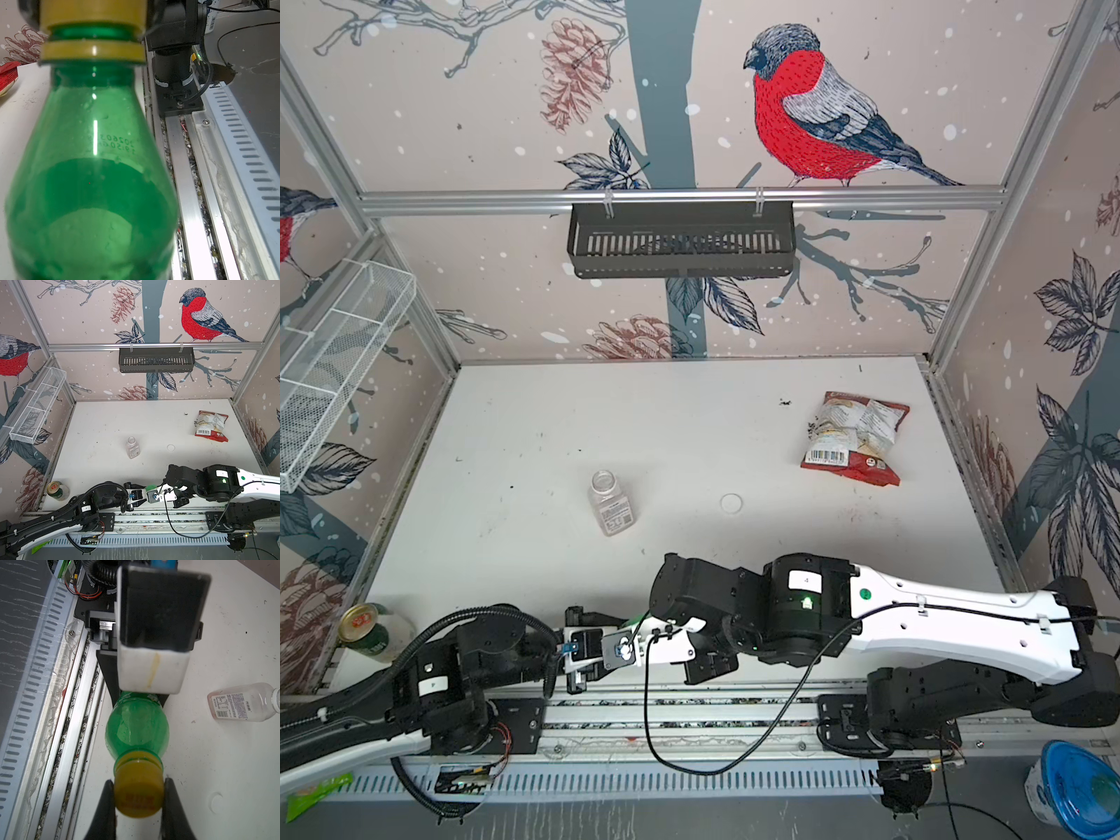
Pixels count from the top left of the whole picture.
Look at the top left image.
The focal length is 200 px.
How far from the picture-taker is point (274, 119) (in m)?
0.340

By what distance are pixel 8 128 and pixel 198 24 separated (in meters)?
0.405

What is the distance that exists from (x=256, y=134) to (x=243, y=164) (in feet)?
0.176

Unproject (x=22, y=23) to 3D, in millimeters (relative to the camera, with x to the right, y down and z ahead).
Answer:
(-388, -364, 591)

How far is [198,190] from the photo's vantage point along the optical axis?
281 millimetres

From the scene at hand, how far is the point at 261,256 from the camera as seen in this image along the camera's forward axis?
8.90 inches

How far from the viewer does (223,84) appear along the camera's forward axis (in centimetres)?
41.0

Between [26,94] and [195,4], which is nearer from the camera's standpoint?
[195,4]

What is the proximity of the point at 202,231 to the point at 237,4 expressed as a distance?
639 mm

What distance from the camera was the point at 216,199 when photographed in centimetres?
26.7

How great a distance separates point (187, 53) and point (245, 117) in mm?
135

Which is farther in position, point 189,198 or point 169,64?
point 169,64

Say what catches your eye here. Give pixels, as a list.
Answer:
- yellow ring (93, 52)

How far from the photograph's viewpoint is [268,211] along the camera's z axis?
0.253 m

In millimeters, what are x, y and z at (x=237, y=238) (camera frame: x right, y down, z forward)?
(93, 93, 237)

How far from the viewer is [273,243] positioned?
0.233 metres

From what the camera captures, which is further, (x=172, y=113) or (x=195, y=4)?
(x=172, y=113)

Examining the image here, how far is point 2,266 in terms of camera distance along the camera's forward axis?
0.216 m
